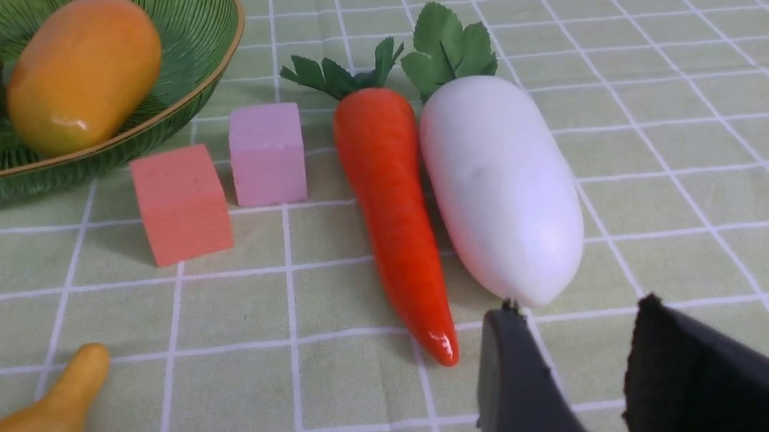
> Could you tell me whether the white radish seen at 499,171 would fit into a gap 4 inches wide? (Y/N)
Y
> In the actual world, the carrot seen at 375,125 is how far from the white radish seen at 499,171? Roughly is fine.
approx 7 centimetres
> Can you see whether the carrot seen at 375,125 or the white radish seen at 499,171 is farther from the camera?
It would be the carrot.
